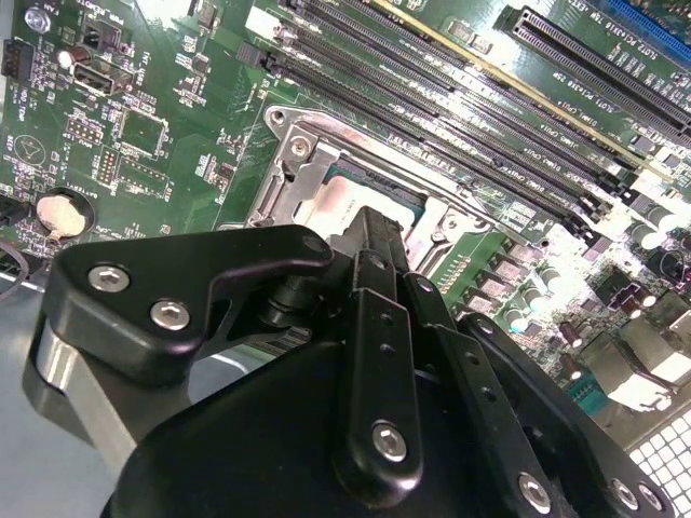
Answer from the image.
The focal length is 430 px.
straight-line distance the spot at pixel column 145, row 117 to the cpu at column 351, row 199: 0.087 m
the cpu at column 351, row 199 distance to camera: 0.172 m
nearer of the spot at pixel column 35, row 250 and the spot at pixel column 145, row 117: the spot at pixel column 145, row 117
farther of the spot at pixel column 645, row 359 and the spot at pixel column 433, row 90: the spot at pixel column 645, row 359
depth to the spot at pixel column 99, row 435: 0.066 m
the spot at pixel column 646, row 30 camera depth: 0.144 m
camera-to-spot at pixel column 483, row 113 distance: 0.161 m
estimated 3D distance, the spot at pixel column 99, row 435 to the spot at pixel column 35, row 250: 0.171 m
